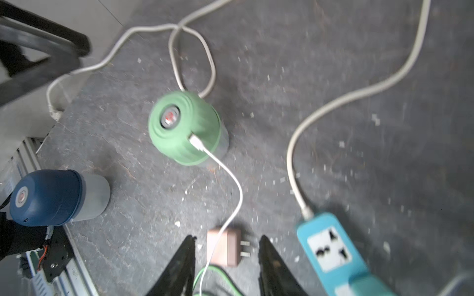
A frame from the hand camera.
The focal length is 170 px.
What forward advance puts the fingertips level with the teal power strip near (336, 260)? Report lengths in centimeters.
5.0 cm.
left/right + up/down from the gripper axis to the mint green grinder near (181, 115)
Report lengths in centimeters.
Left by 5.6 cm, up by 3.3 cm.
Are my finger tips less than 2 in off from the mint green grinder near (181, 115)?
No.
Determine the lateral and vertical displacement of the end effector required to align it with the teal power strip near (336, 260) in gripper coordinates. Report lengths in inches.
Right by 4.7 in, down by 3.8 in.
